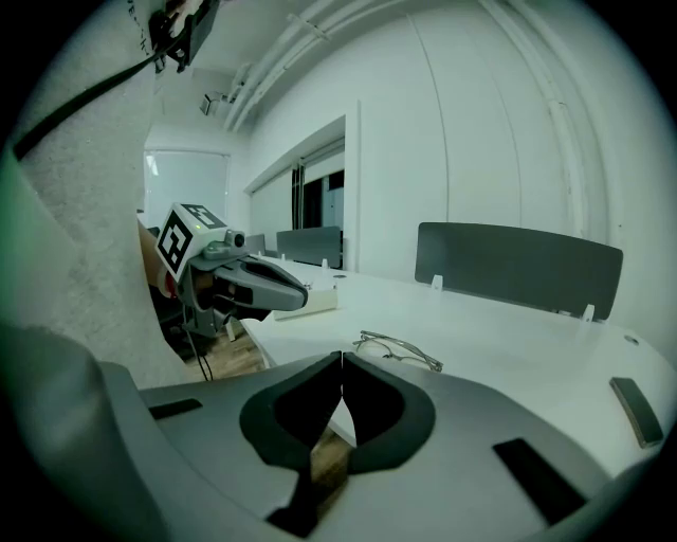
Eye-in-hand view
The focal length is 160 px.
Query: Tell me how far into the scene the spot at (397,145) sits, measured from the camera.
Result: 681 millimeters
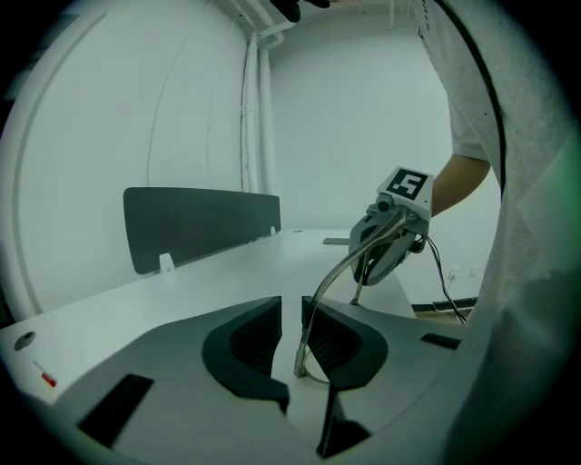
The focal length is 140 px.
Query: Tell me how far into the scene the spot at (312,266) sits, measured from the camera.
Result: 371 millimeters
